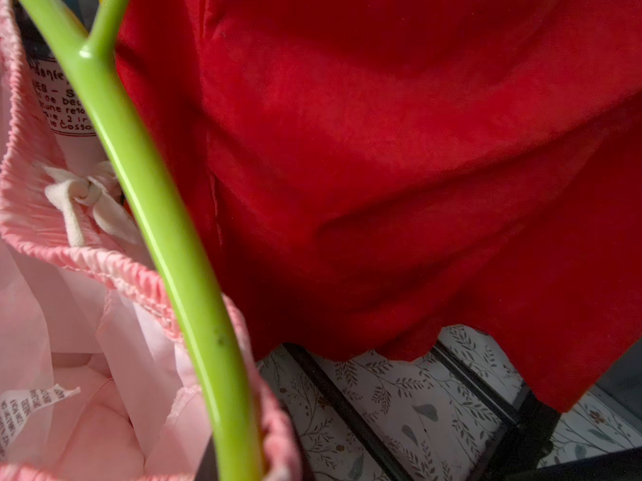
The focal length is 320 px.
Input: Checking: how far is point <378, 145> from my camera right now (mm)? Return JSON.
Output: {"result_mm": 172}
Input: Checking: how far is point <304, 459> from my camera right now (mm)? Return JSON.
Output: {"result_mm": 71}
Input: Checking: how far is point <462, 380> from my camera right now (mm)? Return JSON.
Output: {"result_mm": 470}
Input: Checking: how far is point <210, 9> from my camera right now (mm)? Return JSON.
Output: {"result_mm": 117}
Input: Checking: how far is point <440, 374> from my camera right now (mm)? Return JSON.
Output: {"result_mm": 476}
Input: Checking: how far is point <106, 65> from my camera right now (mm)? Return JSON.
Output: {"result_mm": 63}
